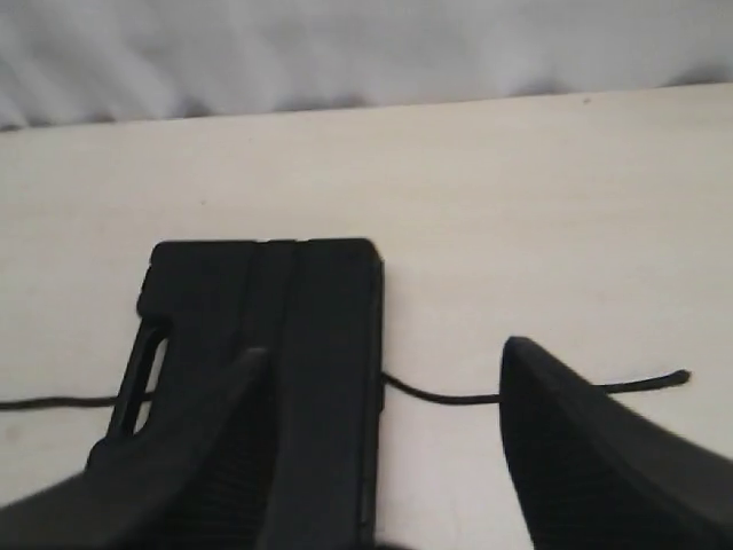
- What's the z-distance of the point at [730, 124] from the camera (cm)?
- Around 59.3 cm.
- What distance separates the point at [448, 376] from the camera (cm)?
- Around 48.5 cm.
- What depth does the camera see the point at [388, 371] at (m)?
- Around 0.493 m.
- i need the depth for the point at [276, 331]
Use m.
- Around 0.459 m.
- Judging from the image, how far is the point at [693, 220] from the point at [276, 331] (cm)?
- Around 40.0 cm.
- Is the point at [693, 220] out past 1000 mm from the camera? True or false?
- False.
